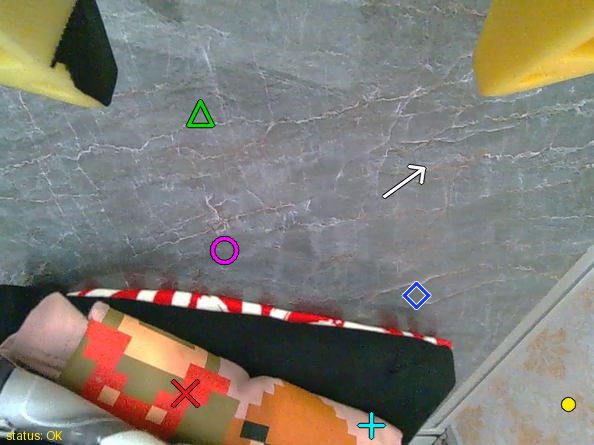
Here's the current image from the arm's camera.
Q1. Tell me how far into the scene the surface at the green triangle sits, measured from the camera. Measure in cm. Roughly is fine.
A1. 15 centimetres

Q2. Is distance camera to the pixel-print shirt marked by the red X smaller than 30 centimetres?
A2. yes

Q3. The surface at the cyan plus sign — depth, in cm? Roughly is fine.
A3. 21 centimetres

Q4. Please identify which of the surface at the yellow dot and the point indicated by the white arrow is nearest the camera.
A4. the point indicated by the white arrow

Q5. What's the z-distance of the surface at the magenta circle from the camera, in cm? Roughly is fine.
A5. 19 centimetres

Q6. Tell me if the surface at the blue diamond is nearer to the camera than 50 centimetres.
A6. yes

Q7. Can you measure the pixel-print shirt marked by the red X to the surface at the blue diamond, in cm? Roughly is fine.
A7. 15 centimetres

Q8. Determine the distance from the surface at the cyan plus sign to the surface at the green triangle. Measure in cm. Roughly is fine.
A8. 19 centimetres

